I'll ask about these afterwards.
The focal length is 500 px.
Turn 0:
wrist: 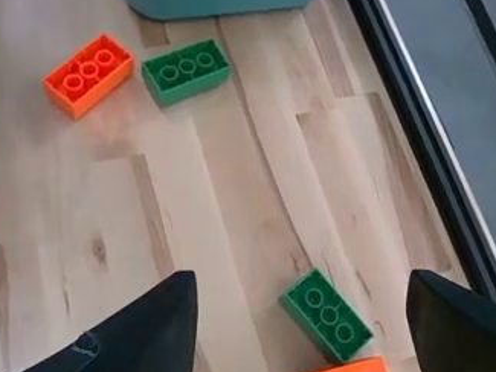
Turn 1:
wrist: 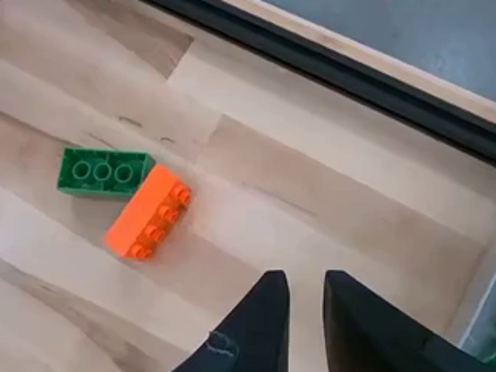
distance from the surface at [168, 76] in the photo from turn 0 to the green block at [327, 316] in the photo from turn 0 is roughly 22.2 cm
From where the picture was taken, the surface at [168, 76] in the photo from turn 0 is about 40.3 cm away.
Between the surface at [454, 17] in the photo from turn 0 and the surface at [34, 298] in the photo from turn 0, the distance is 177.4 cm.
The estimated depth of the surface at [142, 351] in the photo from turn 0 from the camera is 6.9 cm.
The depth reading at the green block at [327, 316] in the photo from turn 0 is 34.8 cm.
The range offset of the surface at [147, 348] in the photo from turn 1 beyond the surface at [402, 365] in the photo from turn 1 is 27.5 cm.
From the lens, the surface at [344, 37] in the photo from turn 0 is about 47.6 cm away.
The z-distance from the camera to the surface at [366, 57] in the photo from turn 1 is 35.8 cm.
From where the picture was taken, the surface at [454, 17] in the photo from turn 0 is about 173.2 cm away.
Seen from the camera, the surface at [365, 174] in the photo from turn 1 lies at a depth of 34.6 cm.
